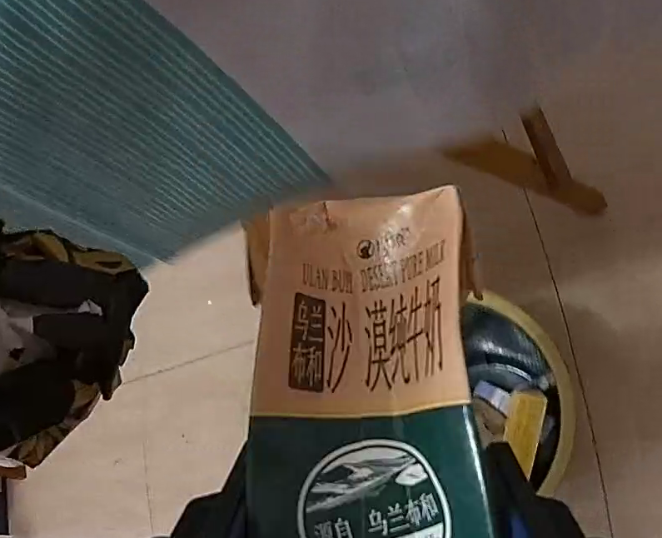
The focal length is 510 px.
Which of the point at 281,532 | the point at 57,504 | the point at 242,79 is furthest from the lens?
the point at 57,504

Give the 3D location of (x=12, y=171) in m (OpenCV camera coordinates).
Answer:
(-0.136, -0.044, 0.184)

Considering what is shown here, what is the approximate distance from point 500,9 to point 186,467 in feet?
2.847

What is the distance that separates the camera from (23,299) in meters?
0.116

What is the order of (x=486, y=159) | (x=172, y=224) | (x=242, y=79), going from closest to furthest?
(x=242, y=79) < (x=172, y=224) < (x=486, y=159)

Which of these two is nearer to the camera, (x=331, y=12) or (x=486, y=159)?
(x=331, y=12)

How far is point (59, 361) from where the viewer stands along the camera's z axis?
119mm

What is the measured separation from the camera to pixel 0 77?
0.462ft

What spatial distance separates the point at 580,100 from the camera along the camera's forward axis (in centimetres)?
69.1

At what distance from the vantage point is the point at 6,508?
1116mm

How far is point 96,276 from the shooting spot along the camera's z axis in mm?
133

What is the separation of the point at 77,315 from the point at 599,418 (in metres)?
0.607

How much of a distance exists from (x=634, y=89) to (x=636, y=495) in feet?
1.939

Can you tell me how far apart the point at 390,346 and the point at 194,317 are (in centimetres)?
86.5

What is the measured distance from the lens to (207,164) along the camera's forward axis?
0.207 m

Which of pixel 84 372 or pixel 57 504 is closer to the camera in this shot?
pixel 84 372

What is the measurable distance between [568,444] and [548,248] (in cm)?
35.6

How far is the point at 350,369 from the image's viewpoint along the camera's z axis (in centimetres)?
10.2

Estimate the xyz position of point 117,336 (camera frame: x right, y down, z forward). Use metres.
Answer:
(-0.059, 0.017, 0.130)

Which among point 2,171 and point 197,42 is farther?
point 2,171

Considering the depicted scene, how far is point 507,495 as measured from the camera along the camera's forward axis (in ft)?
0.282

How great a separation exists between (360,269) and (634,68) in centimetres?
79.3

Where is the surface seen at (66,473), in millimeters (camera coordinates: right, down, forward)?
(-628, 453, 1002)
